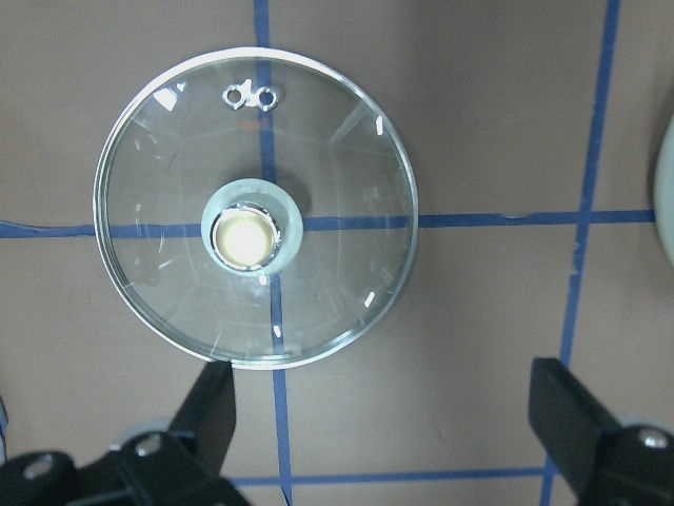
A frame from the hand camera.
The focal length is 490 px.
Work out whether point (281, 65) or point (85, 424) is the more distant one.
Point (85, 424).
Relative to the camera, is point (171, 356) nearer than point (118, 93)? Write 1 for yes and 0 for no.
0
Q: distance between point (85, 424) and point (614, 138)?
0.477 m.
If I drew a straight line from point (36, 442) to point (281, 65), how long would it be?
0.370 m.
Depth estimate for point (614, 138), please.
0.362 m.
